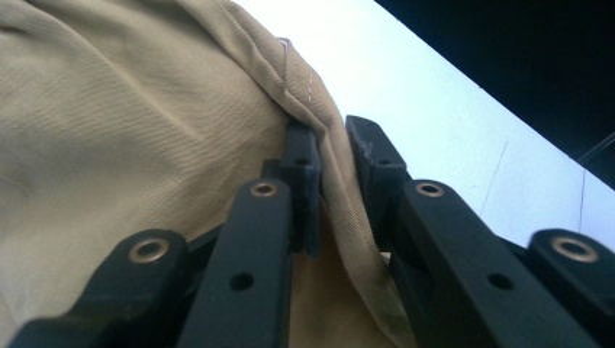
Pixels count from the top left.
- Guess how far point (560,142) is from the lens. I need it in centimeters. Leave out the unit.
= 77.7
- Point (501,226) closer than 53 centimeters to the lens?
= yep
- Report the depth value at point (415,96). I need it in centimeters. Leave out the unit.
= 30.7
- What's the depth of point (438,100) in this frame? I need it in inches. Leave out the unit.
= 12.6
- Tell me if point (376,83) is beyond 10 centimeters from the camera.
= yep
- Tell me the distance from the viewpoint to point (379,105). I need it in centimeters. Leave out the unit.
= 27.8
